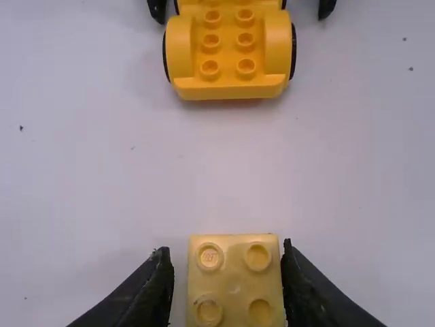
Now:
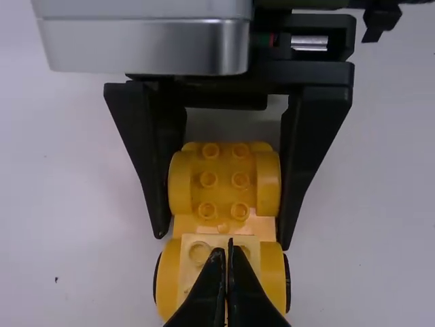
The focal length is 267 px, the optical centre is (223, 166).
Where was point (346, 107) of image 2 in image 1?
moved
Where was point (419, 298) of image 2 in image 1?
[396, 102]
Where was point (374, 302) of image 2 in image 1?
[352, 111]
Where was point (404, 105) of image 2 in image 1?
out of view
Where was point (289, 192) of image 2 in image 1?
moved
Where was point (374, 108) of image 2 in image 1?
out of view
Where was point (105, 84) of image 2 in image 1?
out of view
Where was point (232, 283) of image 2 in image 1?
on the gripper
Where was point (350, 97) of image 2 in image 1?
moved
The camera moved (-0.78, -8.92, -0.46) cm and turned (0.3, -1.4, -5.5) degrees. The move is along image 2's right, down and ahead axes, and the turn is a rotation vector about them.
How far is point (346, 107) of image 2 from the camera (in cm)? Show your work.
In image 1: it moved, so can't triangulate
Depth by eye: about 9.9 cm
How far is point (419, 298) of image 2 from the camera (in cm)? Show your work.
In image 1: (396, 102)
Lens distortion: small
With the camera's turn undone = (396, 102) rotated by (-0.3, 1.4, 5.5) degrees = (411, 120)
Disparity in y = 120 - 298 = -178 px
Pixels from centre = 120 - 166 = -46 px
Depth = (focal length * move down - pixels from centre * move ahead) / disparity = (267 * (-8.92) - (-46) * (-0.46)) / (-178) = (-2381.64 - 21.16) / (-178) = -2402.8 / (-178) = 13.5 cm
